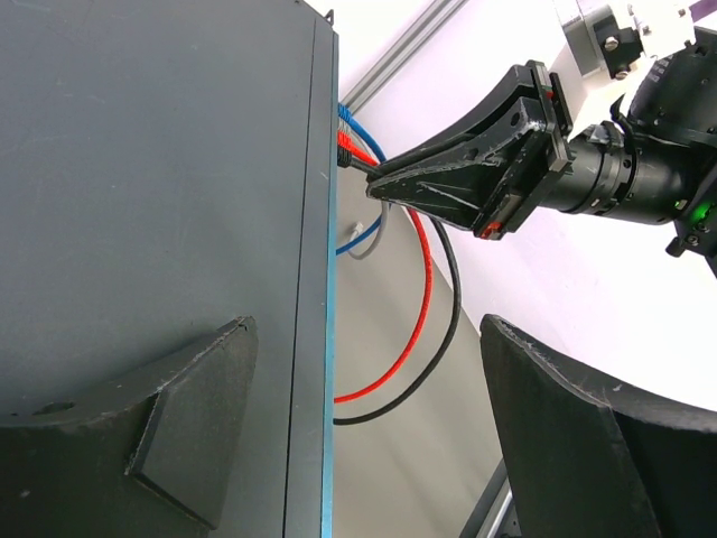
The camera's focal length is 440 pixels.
Between pixel (435, 193) and pixel (313, 168), the one more in the foreground is pixel (313, 168).
Of the two, pixel (167, 220) and pixel (513, 86), the one nearest the camera is pixel (167, 220).
Pixel (472, 73) lies at a distance from pixel (667, 359) of about 22.7 inches.
The camera's distance to pixel (472, 73) comes out to 29.6 inches.
The distance separating pixel (167, 220) and pixel (513, 86) is roughly 8.3 inches.
